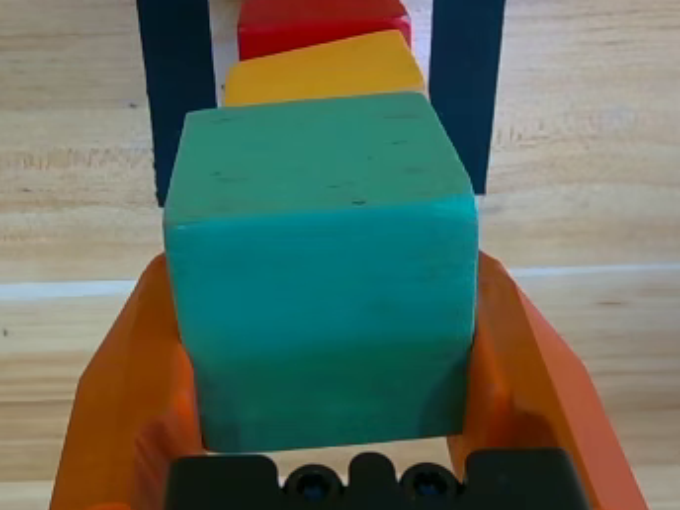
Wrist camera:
**So is the surface at (84,291) further from the camera than 8 inches, would you say?**
Yes

**How far into the scene is the green cube at (317,265), counting from the camera?**
4.3 inches

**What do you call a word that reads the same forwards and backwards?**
A palindrome

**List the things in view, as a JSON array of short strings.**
["green block", "yellow block", "red block", "orange gripper fingers", "black strips", "wooden surface"]

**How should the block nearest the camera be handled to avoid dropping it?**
Grip opposite sides firmly and evenly

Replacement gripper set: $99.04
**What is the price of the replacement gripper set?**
$99.04

**What distance is the surface at (408,319) from the camera at?**
4.6 inches

**Which is farther out, the surface at (301,254) or the surface at (307,30)?**
The surface at (307,30)

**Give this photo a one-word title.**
Grasp

